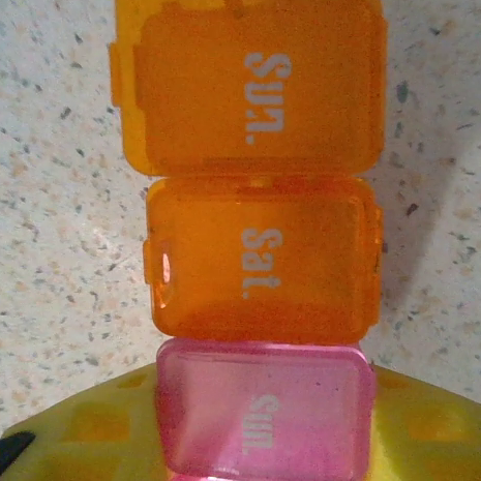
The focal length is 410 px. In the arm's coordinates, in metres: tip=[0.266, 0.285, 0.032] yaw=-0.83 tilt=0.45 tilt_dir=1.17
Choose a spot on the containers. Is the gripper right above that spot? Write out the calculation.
Containers: at (265, 243)
Going straight down, the gripper lands at: (267, 387)
Offset right in the image: about 0.005 m
Offset up in the image: about 0.035 m
Image right, in the arm's axes = (cos(yaw), sin(yaw)) = (cos(-0.83), sin(-0.83)) = (0.675, -0.738)
Image up, in the arm's axes = (-sin(yaw), cos(yaw)) = (0.738, 0.675)
Move = offset right * image right + offset up * image up = 0.005 * (0.675, -0.738) + 0.035 * (0.738, 0.675) = (0.029, 0.020) m
New position = tip + move = (0.266, 0.285) + (0.029, 0.020) = (0.295, 0.305) m
Distance to move = sqrt(0.029^2 + 0.020^2) = 0.035 m
Lined up (within 0.02 m)? 0.035 >= 0.02, so no
